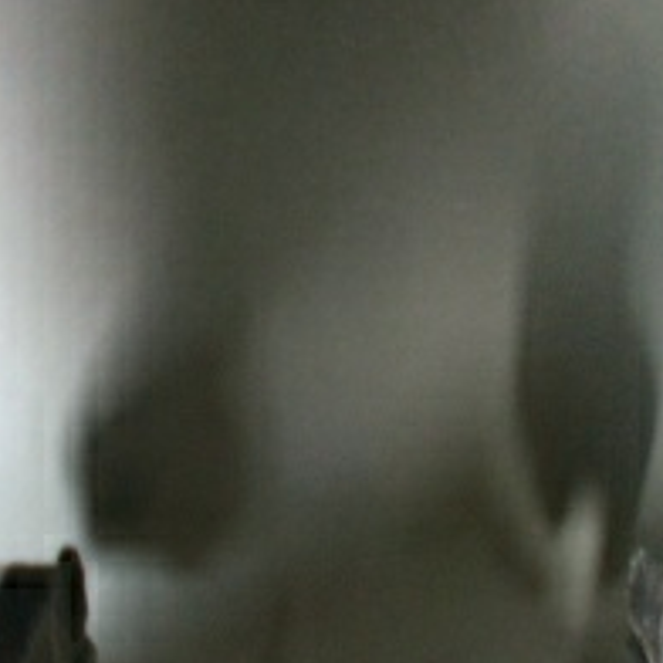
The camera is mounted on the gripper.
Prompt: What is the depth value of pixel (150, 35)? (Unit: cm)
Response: 6.8 cm

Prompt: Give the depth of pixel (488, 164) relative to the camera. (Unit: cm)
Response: 7.5 cm

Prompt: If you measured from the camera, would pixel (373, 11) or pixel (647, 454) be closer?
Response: pixel (373, 11)

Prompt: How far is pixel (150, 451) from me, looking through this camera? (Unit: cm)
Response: 8.5 cm

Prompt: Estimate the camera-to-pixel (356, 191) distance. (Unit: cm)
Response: 7.5 cm

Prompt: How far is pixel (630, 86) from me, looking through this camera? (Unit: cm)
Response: 7.3 cm

